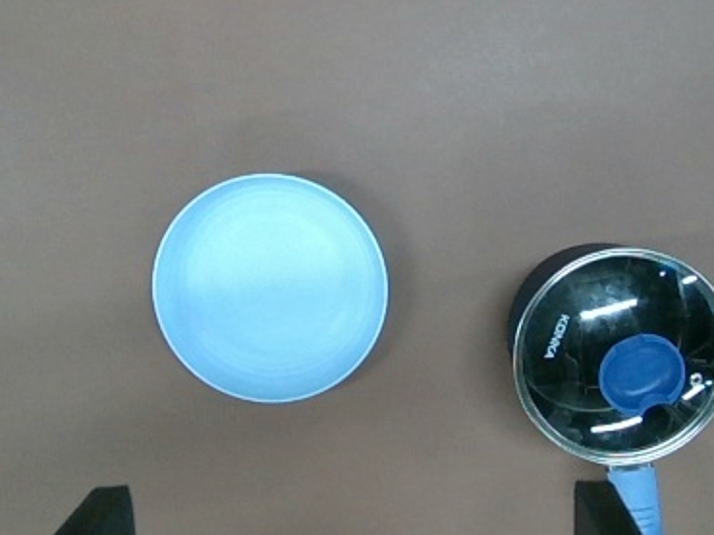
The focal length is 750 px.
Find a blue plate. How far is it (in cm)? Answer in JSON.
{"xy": [271, 288], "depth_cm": 65.5}
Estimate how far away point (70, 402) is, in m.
0.672
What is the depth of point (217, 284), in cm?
65.3
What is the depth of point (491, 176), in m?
0.648
